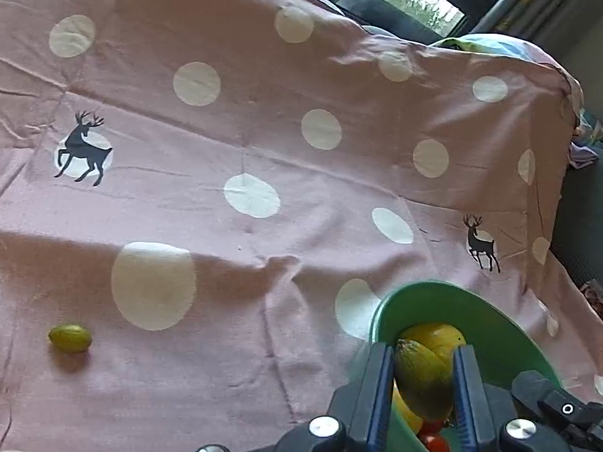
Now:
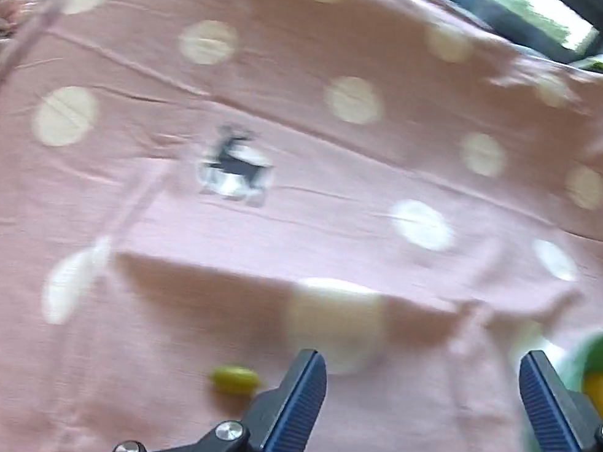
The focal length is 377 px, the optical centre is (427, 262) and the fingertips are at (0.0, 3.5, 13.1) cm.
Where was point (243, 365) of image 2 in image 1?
[77, 324]
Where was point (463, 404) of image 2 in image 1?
[277, 354]
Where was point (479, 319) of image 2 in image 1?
[291, 274]
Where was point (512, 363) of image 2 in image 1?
[336, 318]
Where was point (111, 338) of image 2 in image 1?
out of view
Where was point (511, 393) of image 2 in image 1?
[330, 345]
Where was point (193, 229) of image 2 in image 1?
[42, 207]
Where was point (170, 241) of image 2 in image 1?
[21, 218]
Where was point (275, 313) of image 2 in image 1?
[105, 276]
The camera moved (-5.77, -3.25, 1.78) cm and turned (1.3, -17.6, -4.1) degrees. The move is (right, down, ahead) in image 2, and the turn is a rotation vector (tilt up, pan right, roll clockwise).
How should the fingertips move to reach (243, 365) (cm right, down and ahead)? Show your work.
Match in image 1: (77, 324)
Lens distortion: noticeable, but triangulation still works here
Corrected for the turn = (77, 324) rotated by (-1.3, 17.6, 4.1) degrees = (245, 303)
Shift in y = 303 - 365 = -62 px
Pixels from centre = 303 - 262 = 41 px
Depth = (focal length * move down - pixels from centre * move ahead) / shift = (377 * (-3.25) - 41 * 1.78) / (-62) = (-1225.25 - 72.98) / (-62) = -1298.23 / (-62) = 20.9 cm
Right of the camera: about -11.4 cm
Down from the camera: about 6.5 cm
From the fingertips = (right, down, depth) - fingertips = (-11.4, 6.5, 20.9) - (0.0, 3.5, 13.1) = (-11.4, 3.0, 7.8) cm
Would closing now pinch that exact spot? no
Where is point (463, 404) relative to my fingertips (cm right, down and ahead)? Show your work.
Match in image 1: (277, 354)
Lens distortion: too large to triangulate
Depth: about 24.6 cm
Right of the camera: about 2.5 cm
Down from the camera: about 9.8 cm
From the fingertips = (right, down, depth) - fingertips = (2.5, 9.8, 24.6) - (0.0, 3.5, 13.1) = (2.5, 6.3, 11.5) cm
Would closing now pinch that exact spot? no
